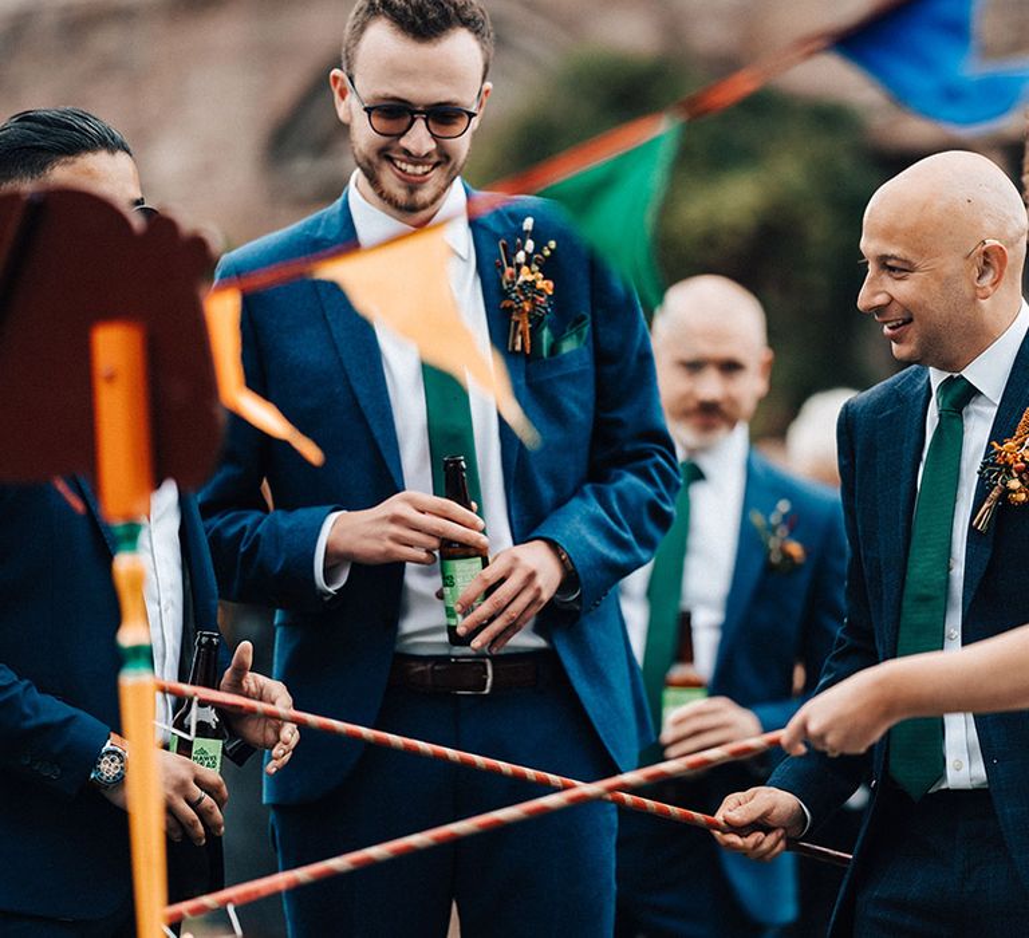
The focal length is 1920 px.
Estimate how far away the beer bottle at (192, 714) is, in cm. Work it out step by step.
Edge pixels: (210, 631), (194, 762)
True size ≈ 27.0 cm
Size in pixels = √((210 - 194)² + (762 - 631)²) = 132 px
Depth = focal length × true size / size in pixels = 1920 × 27.0 / 132 = 392.7 cm
